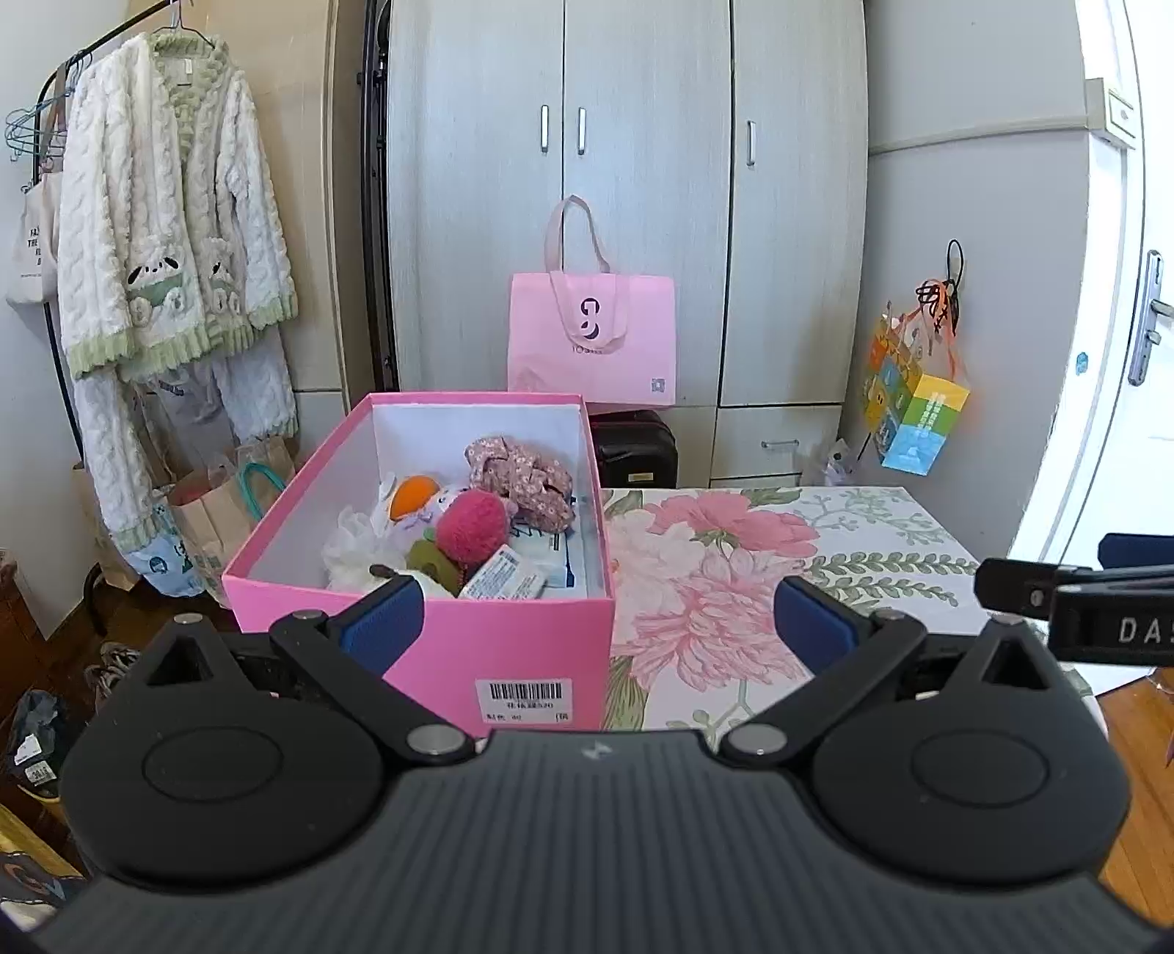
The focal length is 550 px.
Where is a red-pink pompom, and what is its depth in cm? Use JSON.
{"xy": [475, 525], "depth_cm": 37.9}
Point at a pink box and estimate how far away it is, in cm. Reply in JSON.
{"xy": [552, 637], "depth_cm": 25.2}
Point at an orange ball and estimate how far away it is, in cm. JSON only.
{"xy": [417, 488], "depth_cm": 47.8}
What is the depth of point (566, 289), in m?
1.020
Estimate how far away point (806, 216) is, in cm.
107.5
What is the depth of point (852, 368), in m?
1.246
